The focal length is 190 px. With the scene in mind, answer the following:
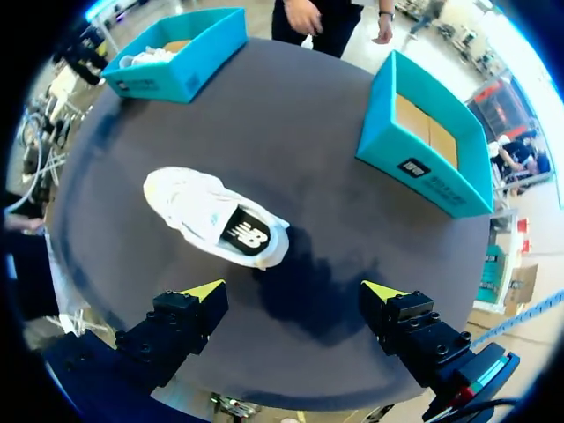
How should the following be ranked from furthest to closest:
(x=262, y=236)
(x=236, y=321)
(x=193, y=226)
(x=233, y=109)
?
(x=233, y=109), (x=236, y=321), (x=262, y=236), (x=193, y=226)

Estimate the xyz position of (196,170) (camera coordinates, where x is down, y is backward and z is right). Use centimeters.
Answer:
(-9.0, -32.0, -19.1)

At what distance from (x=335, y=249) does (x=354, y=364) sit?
29.5cm

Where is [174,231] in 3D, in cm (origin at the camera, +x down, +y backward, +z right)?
(2.8, -30.4, -23.0)

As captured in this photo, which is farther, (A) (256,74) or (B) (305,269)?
(A) (256,74)

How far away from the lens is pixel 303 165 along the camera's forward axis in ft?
1.136

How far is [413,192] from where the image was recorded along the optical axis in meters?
0.375

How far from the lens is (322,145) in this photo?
14.00 inches

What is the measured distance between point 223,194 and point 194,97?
0.312m

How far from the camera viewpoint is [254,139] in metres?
0.340

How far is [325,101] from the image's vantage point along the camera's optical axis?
1.214 ft

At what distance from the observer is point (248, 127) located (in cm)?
34.1

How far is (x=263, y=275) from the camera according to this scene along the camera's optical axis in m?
0.317

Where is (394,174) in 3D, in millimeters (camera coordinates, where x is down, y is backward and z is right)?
(-91, -357, 218)

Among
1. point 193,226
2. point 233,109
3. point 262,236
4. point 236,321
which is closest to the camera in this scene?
point 193,226

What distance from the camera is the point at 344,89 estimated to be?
15.06 inches

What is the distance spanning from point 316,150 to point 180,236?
12.47 inches

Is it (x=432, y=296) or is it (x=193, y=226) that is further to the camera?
(x=432, y=296)

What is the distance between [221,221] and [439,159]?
35.8 cm

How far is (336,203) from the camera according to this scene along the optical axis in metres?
0.346

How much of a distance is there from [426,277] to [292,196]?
1.264 feet

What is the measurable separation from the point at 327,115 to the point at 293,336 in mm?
472
